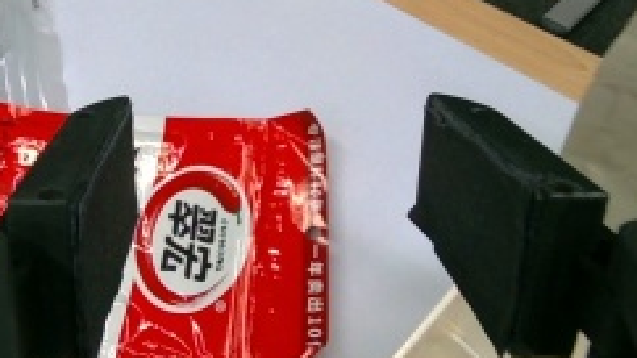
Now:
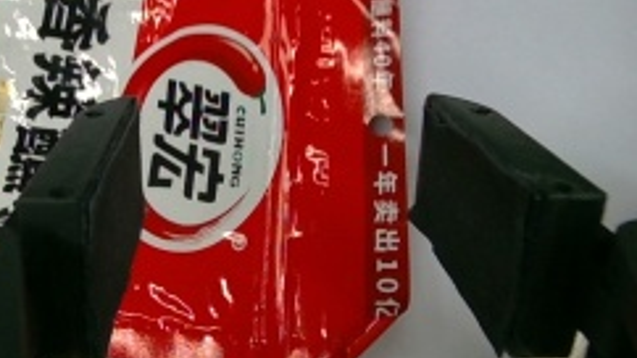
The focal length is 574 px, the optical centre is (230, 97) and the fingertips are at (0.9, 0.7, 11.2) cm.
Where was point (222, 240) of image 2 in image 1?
[209, 306]
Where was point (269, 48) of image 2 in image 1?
[244, 182]
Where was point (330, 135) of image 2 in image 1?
[280, 239]
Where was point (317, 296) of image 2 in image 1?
[268, 340]
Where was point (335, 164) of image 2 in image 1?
[283, 257]
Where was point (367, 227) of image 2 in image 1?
[303, 296]
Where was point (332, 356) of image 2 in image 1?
out of view
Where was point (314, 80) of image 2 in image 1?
[272, 203]
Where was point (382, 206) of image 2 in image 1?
[313, 283]
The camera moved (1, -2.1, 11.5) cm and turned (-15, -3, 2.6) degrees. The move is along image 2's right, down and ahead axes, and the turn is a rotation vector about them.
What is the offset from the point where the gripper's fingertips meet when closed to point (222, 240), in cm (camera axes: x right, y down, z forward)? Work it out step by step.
Match in image 1: (209, 306)
Lens distortion: small
Without the rotation = (209, 306) rotated by (15, 3, -2.6) degrees = (245, 147)
Parallax in y = 147 - 240 = -93 px
Pixels from centre = 147 - 97 = 50 px
Depth = (focal length * move down - pixels from centre * move ahead) / parallax = (574 * (-2.1) - 50 * 11.5) / (-93) = (-1205.4 - 575) / (-93) = -1780.4 / (-93) = 19.1 cm
Right of the camera = (x - centre x) * depth / focal length = (222 - 230) * 19.1 / 574 = -0.3 cm
Down from the camera = (y - centre y) * depth / focal length = (240 - 97) * 19.1 / 574 = 4.8 cm
From the fingertips = (right, down, depth) - fingertips = (-0.3, 4.8, 19.1) - (0.9, 0.7, 11.2) = (-1.2, 4.1, 7.9) cm
Is that point where the fingertips would close? no
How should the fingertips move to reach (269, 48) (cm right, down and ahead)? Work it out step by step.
Match in image 1: (244, 182)
Lens distortion: small
Without the rotation = (244, 182) rotated by (15, 3, -2.6) degrees = (275, 29)
Parallax in y = 29 - 48 = -19 px
Pixels from centre = 29 - 97 = -68 px
Depth = (focal length * move down - pixels from centre * move ahead) / parallax = (574 * (-2.1) - (-68) * 11.5) / (-19) = (-1205.4 - (-782)) / (-19) = -423.4 / (-19) = 22.3 cm
Right of the camera = (x - centre x) * depth / focal length = (269 - 230) * 22.3 / 574 = 1.5 cm
Down from the camera = (y - centre y) * depth / focal length = (48 - 97) * 22.3 / 574 = -1.9 cm
From the fingertips = (right, down, depth) - fingertips = (1.5, -1.9, 22.3) - (0.9, 0.7, 11.2) = (0.6, -2.6, 11.1) cm
Is that point where the fingertips would close? no
